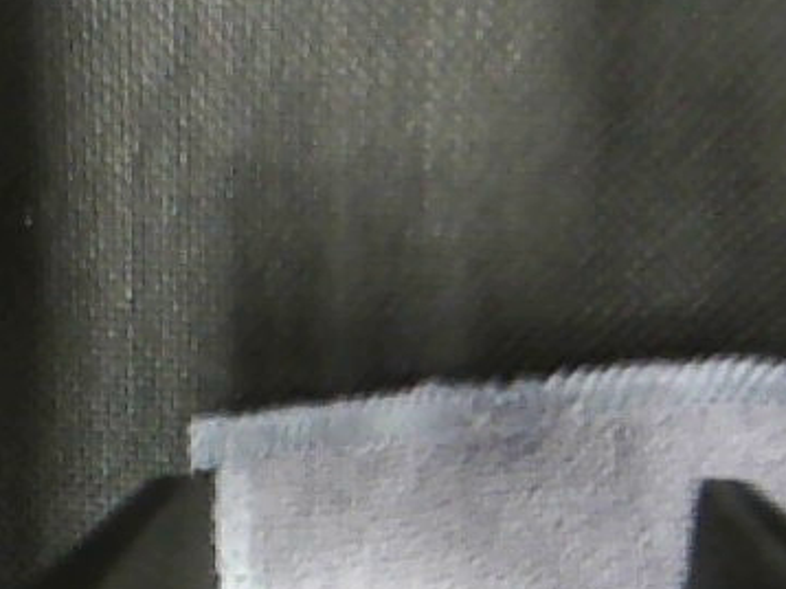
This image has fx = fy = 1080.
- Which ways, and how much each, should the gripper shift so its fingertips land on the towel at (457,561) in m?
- 0.001 m right, 0.018 m down, 0.024 m forward
